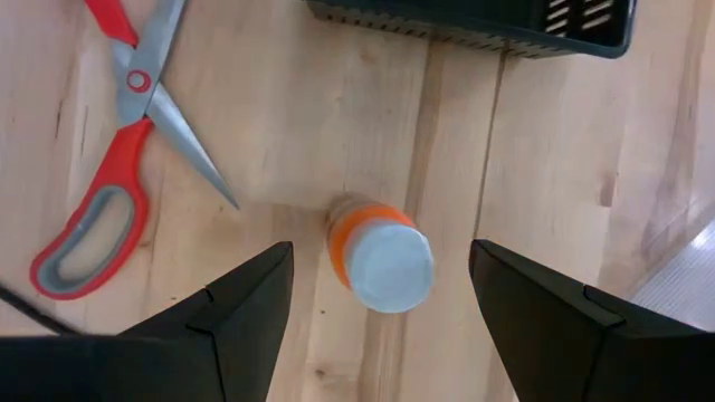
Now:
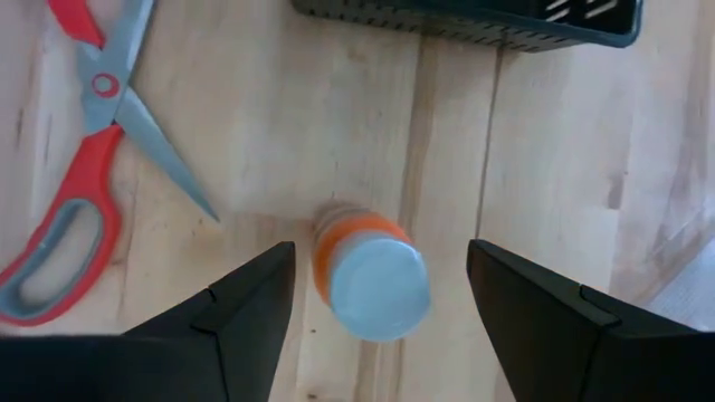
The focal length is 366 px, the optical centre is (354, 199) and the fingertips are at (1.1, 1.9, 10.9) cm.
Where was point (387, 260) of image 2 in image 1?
[396, 245]
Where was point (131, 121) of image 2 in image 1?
[160, 115]
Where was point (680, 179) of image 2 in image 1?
[668, 179]
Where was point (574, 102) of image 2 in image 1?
[570, 106]
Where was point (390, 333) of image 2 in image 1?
[400, 304]
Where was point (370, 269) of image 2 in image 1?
[383, 250]
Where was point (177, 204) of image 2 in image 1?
[200, 192]
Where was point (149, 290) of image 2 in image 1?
[173, 271]
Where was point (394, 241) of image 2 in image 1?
[403, 227]
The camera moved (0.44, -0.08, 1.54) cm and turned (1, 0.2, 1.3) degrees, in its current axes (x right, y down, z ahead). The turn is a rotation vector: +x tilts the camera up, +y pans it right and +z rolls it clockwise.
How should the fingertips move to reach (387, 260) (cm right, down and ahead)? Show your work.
In image 1: (396, 245)
Lens distortion: small
Corrected for the turn = (396, 245) rotated by (-1, -0.2, -1.3) degrees = (396, 251)
Disparity in x = 396 - 387 = 9 px, too small to triangulate
Depth ~ 9.0 cm
Right of the camera = (x - centre x) * depth / focal length = (387 - 354) * 9.0 / 366 = 0.8 cm
Down from the camera = (y - centre y) * depth / focal length = (260 - 199) * 9.0 / 366 = 1.5 cm
Offset = (right, down, depth) - fingertips = (0.8, 1.5, 9.0) - (1.1, 1.9, 10.9) = (-0.3, -0.4, -1.9) cm
Between the fingers? yes
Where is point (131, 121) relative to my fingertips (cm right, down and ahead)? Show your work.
In image 1: (160, 115)
Lens distortion: small
Corrected for the turn = (160, 115) rotated by (-1, -0.2, -1.3) degrees = (157, 126)
Disparity in x = 157 - 131 = 26 px
Pixels from centre = 157 - 354 = -197 px
Depth = (focal length * move right - pixels from centre * move ahead) / disparity = (366 * 0.44 - (-197) * 1.54) / 26 = (161.04 - (-303.38)) / 26 = 464.42 / 26 = 17.9 cm
Right of the camera ~ -11.1 cm
Down from the camera ~ -3.9 cm
Offset = (right, down, depth) - fingertips = (-11.1, -3.9, 17.9) - (1.1, 1.9, 10.9) = (-12.2, -5.8, 7.0) cm
Between the fingers? no
